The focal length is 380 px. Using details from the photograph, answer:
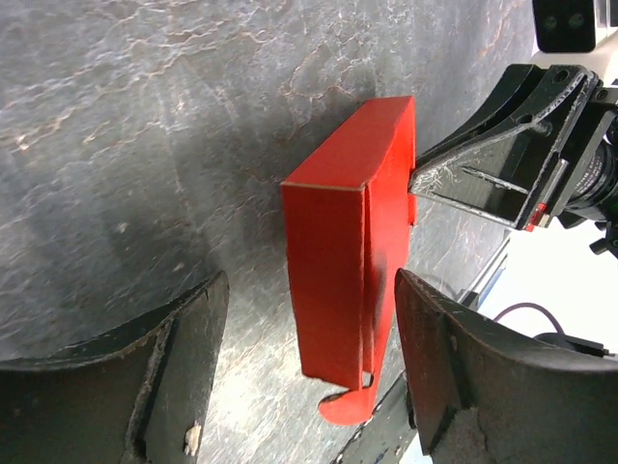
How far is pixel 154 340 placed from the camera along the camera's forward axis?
83 mm

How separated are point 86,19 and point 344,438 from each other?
0.947ft

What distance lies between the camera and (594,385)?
0.05 m

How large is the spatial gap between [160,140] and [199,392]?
7.8 cm

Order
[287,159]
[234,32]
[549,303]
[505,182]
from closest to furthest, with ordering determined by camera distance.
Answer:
[234,32] < [287,159] < [505,182] < [549,303]

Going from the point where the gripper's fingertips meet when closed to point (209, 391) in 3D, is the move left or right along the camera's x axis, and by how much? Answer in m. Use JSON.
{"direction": "left", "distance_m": 0.032}

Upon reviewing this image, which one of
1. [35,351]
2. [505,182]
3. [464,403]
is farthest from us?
[505,182]

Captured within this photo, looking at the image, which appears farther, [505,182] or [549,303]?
[549,303]

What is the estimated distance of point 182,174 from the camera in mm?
129

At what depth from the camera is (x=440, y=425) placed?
93mm

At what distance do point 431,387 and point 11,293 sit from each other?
112 millimetres

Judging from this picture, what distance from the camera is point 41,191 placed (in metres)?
0.10

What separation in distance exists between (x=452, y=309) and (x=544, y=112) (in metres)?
0.17

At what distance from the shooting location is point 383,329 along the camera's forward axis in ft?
0.52

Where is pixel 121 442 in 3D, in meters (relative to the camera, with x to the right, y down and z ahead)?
(-0.035, 0.038, 0.068)

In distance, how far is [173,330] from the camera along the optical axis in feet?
0.30

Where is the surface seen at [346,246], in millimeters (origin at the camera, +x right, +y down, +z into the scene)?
(10, 4, 119)

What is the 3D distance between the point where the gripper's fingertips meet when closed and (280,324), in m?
0.05

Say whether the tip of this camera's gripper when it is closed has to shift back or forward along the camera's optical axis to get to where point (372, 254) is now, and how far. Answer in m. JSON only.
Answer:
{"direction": "back", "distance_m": 0.025}

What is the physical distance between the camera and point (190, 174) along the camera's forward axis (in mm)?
132

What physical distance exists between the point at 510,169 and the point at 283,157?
15.3cm

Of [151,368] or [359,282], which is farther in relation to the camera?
[359,282]

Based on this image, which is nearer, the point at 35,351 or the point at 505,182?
the point at 35,351

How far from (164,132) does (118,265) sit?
1.74 inches

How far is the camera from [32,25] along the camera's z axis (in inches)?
3.52

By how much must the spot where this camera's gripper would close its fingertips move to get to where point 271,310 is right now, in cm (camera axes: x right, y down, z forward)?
(-1.8, 1.8, 3.3)

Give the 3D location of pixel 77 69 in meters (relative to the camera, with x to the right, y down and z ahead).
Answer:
(-0.062, -0.043, 0.098)
